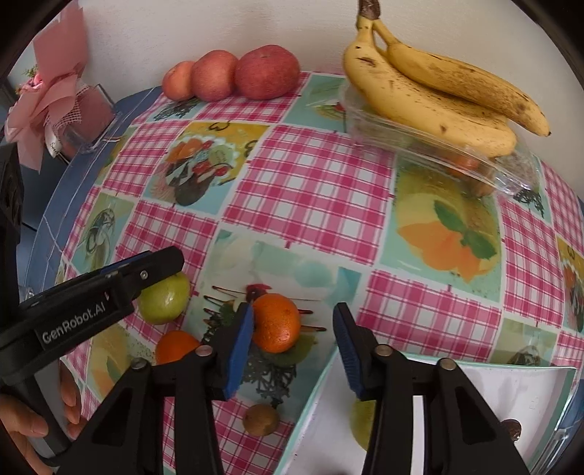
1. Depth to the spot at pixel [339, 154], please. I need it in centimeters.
18.6 cm
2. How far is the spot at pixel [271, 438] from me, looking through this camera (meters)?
0.125 m
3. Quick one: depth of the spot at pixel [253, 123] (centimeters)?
21.9 cm
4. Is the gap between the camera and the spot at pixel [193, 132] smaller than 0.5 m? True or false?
True
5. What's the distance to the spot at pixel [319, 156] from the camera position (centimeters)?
18.6 cm
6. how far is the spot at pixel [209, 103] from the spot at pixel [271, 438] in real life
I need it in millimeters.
387 mm
